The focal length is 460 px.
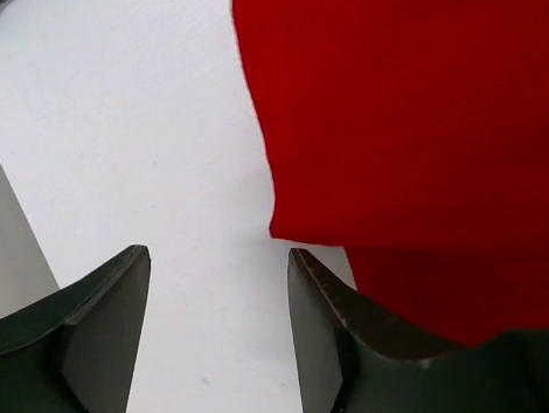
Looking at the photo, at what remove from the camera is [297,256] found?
13.2 centimetres

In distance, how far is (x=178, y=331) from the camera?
28.0cm

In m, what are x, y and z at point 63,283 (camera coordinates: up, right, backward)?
(-0.059, -0.161, -0.336)

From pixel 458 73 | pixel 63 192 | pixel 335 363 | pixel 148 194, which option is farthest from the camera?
pixel 63 192

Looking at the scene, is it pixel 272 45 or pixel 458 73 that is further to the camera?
pixel 272 45

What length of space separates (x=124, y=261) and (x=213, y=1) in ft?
0.385

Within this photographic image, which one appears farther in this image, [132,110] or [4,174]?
[4,174]

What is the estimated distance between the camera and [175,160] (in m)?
0.228

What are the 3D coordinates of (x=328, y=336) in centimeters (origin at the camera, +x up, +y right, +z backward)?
(-2.3, 0.9, -8.2)

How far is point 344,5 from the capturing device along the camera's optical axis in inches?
6.09

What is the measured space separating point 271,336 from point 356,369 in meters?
0.179

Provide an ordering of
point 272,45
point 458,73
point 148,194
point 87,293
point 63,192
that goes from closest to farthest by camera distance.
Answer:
point 87,293 < point 458,73 < point 272,45 < point 148,194 < point 63,192

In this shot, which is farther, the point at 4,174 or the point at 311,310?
the point at 4,174

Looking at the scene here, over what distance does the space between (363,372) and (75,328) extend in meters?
0.051

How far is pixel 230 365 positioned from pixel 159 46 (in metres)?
0.177

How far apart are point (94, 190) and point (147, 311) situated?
0.085m

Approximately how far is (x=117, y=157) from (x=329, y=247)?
132mm

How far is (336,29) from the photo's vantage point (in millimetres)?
159

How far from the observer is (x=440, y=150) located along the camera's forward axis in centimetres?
15.4

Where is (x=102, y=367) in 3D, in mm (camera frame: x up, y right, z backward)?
(-35, -37, -95)

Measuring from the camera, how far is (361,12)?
15.2 centimetres

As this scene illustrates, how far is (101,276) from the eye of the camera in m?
0.109

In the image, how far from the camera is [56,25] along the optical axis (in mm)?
238
